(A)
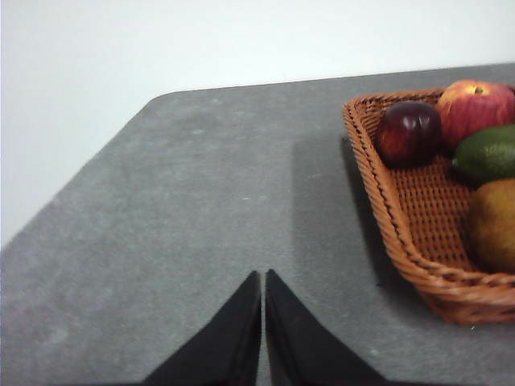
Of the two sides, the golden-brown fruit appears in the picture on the right.
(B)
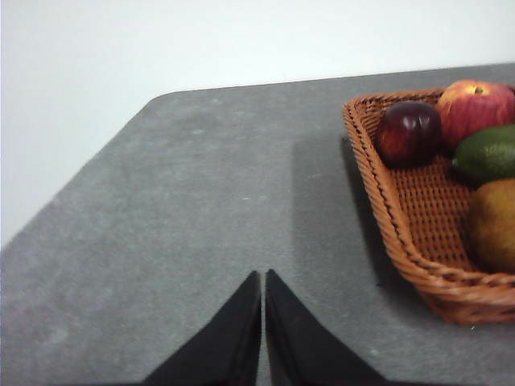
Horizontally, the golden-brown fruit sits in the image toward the right.
